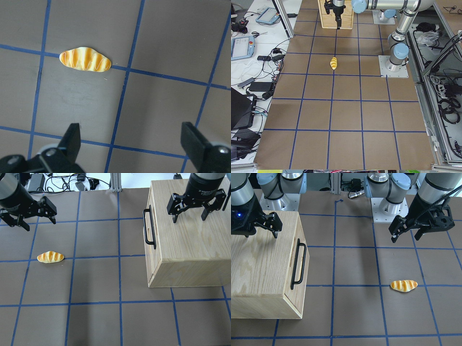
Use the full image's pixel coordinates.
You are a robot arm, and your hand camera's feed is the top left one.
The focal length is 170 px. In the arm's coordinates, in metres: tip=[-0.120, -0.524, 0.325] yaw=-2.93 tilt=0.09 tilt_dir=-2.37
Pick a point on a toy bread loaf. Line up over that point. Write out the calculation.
Toy bread loaf: pixel (85, 59)
Spot straight below the gripper: (116, 81)
Offset right in the picture: about -0.079 m
Offset up in the picture: about 0.063 m
Picture right, in the arm's axes = (cos(yaw), sin(yaw)) = (cos(-2.93), sin(-2.93)) = (-0.978, -0.210)
Picture up, in the arm's axes = (-sin(yaw), cos(yaw)) = (0.210, -0.978)
Move = offset right * picture right + offset up * picture up = -0.079 * (-0.978, -0.210) + 0.063 * (0.210, -0.978) = (0.090, -0.045) m
New position = tip + move = (-0.120, -0.524) + (0.090, -0.045) = (-0.030, -0.569) m
Length of the move = sqrt(0.090^2 + (-0.045)^2) = 0.101 m
Lined up to begin with (within 0.02 m)? 0.101 >= 0.02, so no
